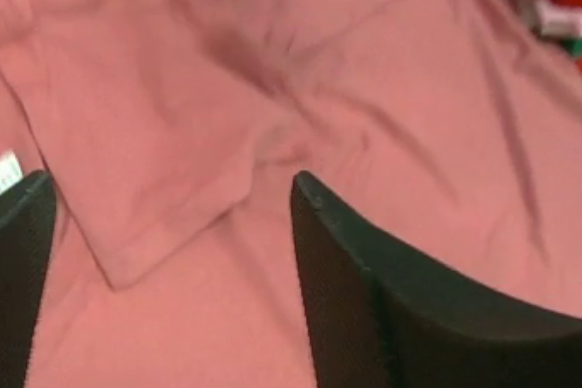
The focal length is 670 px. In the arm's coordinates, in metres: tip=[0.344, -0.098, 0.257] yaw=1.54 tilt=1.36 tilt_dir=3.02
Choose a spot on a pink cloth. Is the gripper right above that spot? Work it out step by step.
Pink cloth: pixel (171, 85)
Where the gripper would land: (11, 330)
Offset right in the picture ≈ 0.085 m
Offset up in the picture ≈ 0.162 m
Picture right, in the arm's axes = (cos(yaw), sin(yaw)) = (cos(1.54), sin(1.54)) = (0.031, 1.000)
Picture up, in the arm's axes = (-sin(yaw), cos(yaw)) = (-1.000, 0.031)
Move = offset right × picture right + offset up × picture up = 0.085 × (0.031, 1.000) + 0.162 × (-1.000, 0.031) = (-0.159, 0.090) m
Target = tip + move = (0.344, -0.098) + (-0.159, 0.090) = (0.185, -0.008) m
Distance to move = √((-0.159)² + 0.090²) = 0.183 m
Lined up (within 0.02 m)? 0.183 ≥ 0.02, so no
